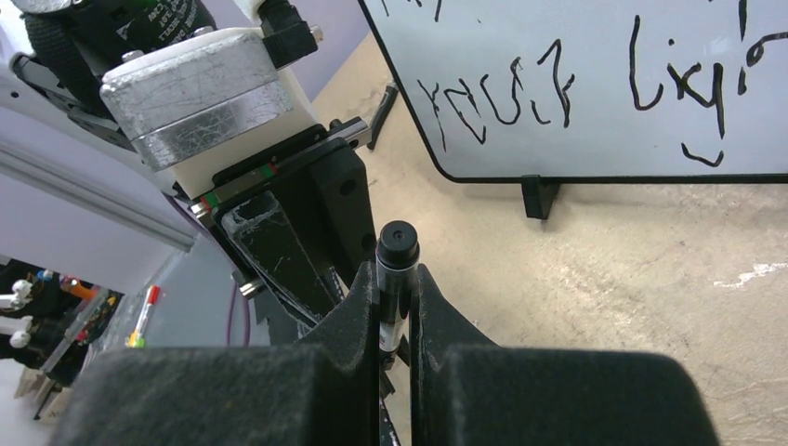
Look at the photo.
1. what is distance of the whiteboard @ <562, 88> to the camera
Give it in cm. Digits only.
22.7
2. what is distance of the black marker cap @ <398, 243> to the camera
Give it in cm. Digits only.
10.4
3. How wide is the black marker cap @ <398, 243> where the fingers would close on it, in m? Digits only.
0.011
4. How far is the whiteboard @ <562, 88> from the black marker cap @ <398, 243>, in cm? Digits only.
17.4
